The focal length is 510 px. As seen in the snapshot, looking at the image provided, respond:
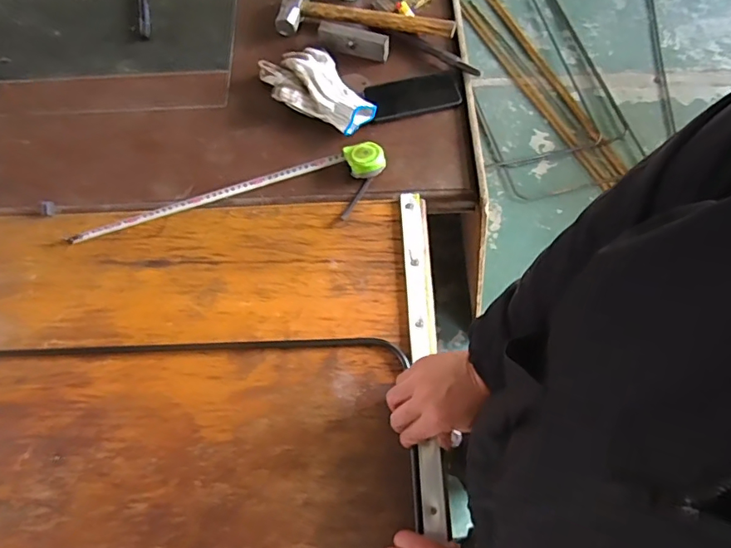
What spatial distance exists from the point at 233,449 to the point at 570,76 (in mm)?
1758

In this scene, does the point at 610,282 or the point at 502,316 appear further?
the point at 502,316

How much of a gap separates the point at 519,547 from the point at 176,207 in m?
0.669

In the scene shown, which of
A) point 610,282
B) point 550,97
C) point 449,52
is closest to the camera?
point 610,282

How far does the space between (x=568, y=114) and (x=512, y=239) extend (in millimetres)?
536

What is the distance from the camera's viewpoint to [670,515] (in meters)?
0.205

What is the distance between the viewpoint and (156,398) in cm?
68.0

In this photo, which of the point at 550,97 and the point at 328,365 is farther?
the point at 550,97

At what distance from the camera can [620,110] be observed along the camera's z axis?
1757mm

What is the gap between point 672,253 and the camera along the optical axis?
24.3 centimetres

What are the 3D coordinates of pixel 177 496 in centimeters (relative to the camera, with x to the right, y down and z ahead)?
(-23.5, 27.9, 63.5)

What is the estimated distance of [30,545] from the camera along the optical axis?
2.020ft

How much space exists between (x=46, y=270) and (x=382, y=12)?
0.696 meters

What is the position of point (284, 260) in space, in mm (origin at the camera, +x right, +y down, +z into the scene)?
(-120, -20, 754)

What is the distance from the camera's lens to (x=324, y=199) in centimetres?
79.0

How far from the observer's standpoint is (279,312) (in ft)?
2.377

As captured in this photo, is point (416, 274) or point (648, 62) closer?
point (416, 274)

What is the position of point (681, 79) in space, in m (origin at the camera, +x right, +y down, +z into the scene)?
(1.130, -0.697, 1.813)

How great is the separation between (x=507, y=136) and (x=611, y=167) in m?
0.352

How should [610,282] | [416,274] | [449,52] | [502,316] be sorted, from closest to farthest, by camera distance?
[610,282], [502,316], [416,274], [449,52]

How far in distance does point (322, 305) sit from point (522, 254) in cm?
99.6

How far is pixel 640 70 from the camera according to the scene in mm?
1794

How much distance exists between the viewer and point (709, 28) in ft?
6.182
